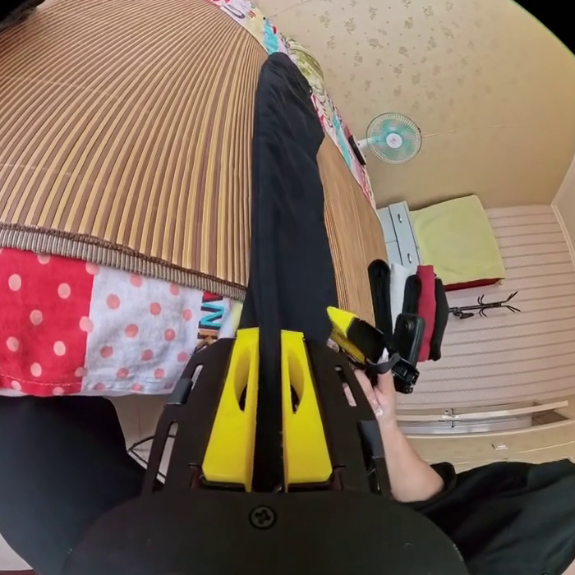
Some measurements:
Seen from the camera, the spot at (x=437, y=449) lies further off than the spot at (x=150, y=264) by about one hundred eleven centimetres.
Comparing the spot at (x=229, y=287) and the spot at (x=446, y=259), the smaller distance from the camera belongs to the spot at (x=229, y=287).
The z-distance from the camera to the spot at (x=457, y=394) is two hundred eight centimetres.
In camera coordinates, the spot at (x=149, y=415) has a depth of sixty-nine centimetres.
